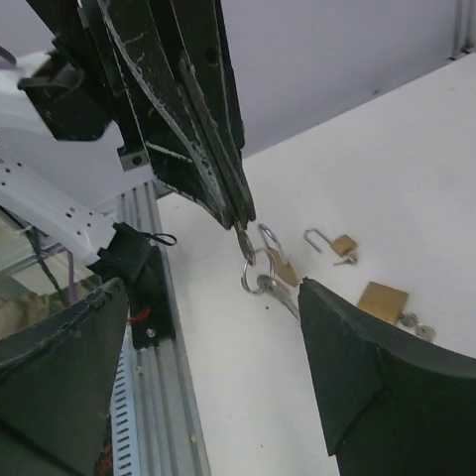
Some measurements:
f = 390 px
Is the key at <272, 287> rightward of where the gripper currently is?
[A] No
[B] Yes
[B] Yes
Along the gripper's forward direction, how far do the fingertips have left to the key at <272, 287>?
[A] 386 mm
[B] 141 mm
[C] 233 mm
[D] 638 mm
[C] 233 mm
